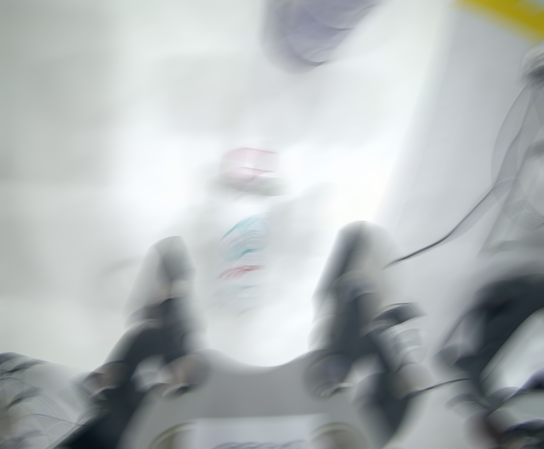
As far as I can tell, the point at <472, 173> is 76.8 centimetres from the camera.
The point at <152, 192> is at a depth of 15.0 centimetres.
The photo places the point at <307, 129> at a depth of 13.8 centimetres.
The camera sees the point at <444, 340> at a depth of 109.5 centimetres.
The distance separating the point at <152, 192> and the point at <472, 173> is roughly 113.9 centimetres.
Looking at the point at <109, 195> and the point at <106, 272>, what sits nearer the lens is the point at <109, 195>.
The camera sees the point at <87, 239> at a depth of 16.4 centimetres.
